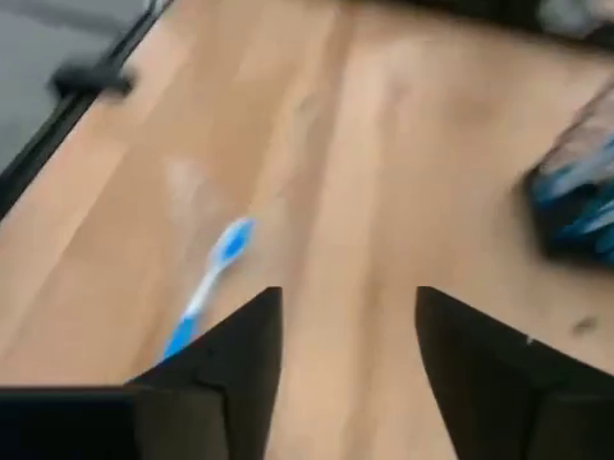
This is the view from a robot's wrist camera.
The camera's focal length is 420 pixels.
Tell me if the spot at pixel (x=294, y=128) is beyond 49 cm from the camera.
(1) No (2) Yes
1

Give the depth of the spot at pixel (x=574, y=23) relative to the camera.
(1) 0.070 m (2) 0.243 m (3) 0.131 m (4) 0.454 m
4

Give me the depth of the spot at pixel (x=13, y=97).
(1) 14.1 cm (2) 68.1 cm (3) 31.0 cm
3

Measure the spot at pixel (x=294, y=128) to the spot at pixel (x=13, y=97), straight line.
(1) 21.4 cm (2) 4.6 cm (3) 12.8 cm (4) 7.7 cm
1

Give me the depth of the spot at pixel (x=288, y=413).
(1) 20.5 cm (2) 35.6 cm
1

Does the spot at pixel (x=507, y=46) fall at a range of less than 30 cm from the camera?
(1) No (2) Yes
1

